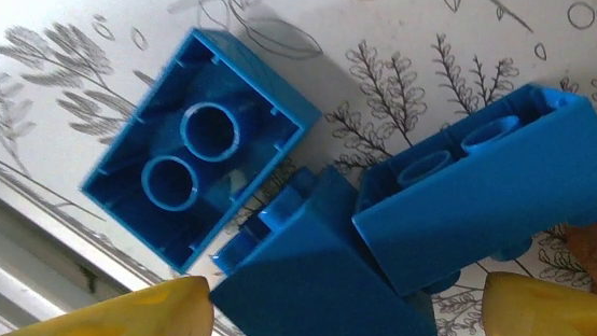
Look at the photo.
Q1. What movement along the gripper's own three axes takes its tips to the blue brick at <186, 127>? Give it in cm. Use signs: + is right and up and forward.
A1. (-3.5, 3.5, 1.4)

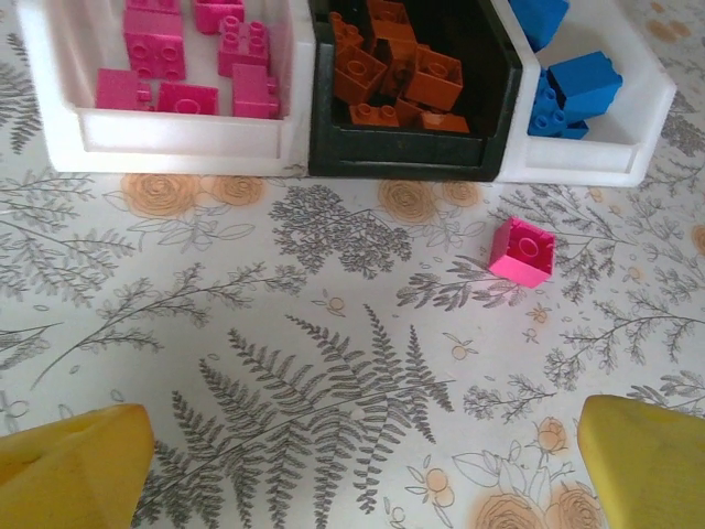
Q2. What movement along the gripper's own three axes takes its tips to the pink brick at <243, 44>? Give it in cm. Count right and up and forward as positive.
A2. (-7.5, 8.0, 23.8)

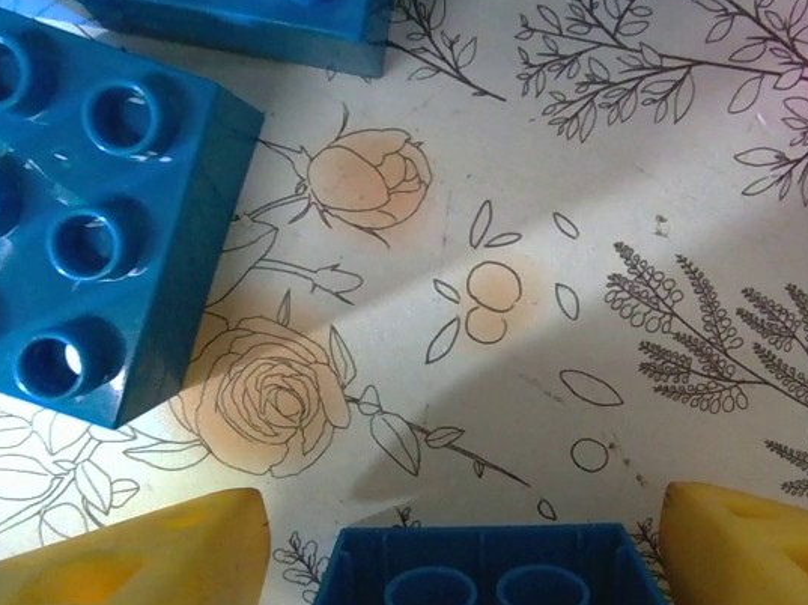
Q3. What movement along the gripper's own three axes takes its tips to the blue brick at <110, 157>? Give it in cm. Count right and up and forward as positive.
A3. (-4.4, 5.6, 0.4)

